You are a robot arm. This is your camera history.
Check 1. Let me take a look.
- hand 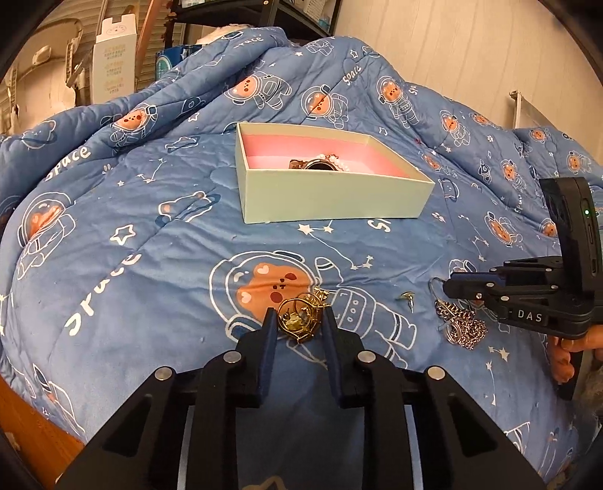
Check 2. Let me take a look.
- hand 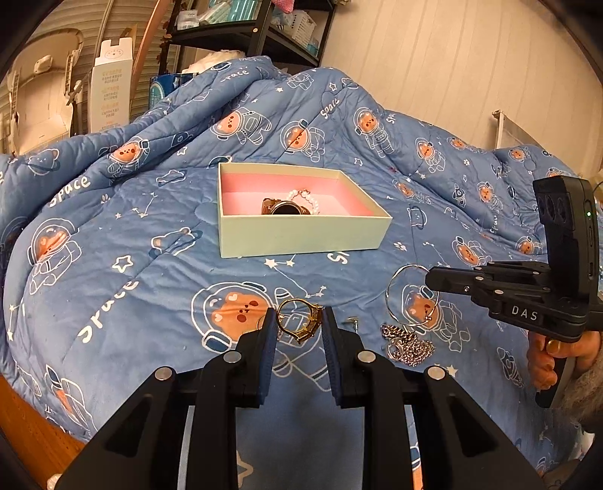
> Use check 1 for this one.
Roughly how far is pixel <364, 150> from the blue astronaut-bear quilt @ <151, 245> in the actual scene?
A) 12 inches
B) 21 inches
A
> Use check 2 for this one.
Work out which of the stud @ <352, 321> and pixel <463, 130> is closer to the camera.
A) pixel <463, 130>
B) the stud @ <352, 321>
B
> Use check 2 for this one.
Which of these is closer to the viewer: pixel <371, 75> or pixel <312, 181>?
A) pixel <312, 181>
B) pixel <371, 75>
A
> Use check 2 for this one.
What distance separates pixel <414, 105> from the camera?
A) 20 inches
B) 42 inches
B
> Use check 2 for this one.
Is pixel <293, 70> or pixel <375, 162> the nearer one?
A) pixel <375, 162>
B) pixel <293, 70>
A
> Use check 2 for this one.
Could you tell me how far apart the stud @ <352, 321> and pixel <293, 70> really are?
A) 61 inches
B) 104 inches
A
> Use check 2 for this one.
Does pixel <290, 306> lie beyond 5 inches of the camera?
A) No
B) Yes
B
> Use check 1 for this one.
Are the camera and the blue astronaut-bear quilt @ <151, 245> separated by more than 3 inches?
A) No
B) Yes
B
